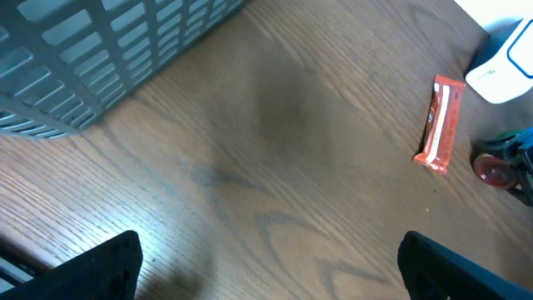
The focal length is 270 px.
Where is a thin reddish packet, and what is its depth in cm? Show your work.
Location: (434, 157)
Edge pixels: (427, 120), (456, 128)
Apparent size = √((456 − 427)² + (128 − 120)²) = 30 px
Real size ≈ 5.3 cm
Depth = focal length × real size / apparent size = 270 × 5.3 / 30 = 47.7 cm
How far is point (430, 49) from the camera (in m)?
0.490
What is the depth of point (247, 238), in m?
0.340
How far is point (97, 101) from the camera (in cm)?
24.5
